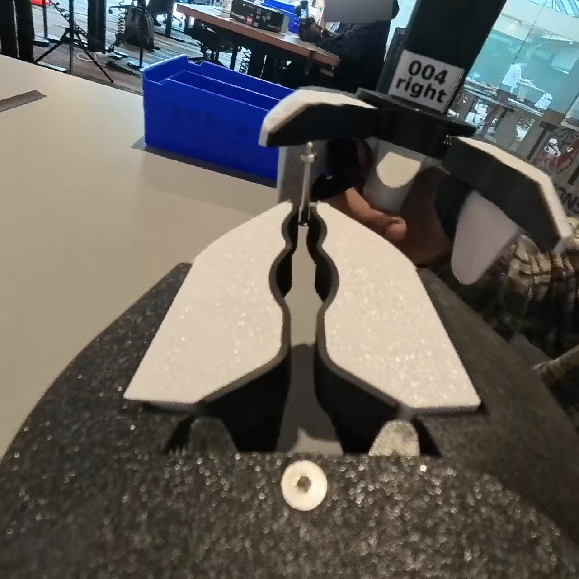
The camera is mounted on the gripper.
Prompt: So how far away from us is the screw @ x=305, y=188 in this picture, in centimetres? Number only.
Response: 13.0

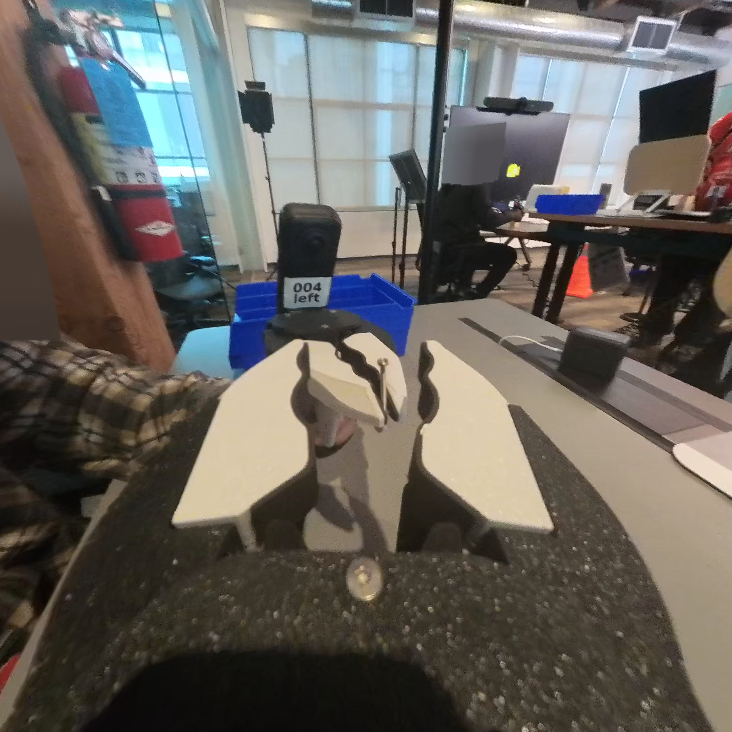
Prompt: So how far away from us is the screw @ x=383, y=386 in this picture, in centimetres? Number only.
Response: 15.7

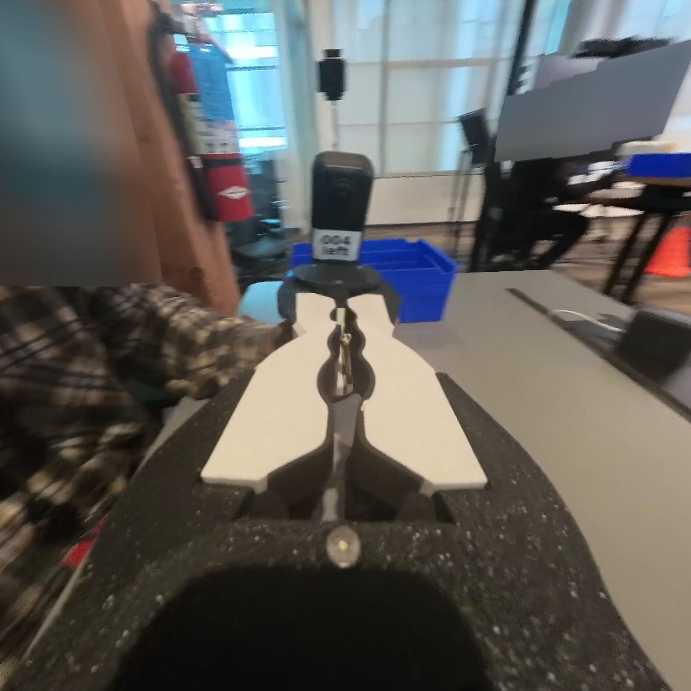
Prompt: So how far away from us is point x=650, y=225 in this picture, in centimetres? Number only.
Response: 350.1

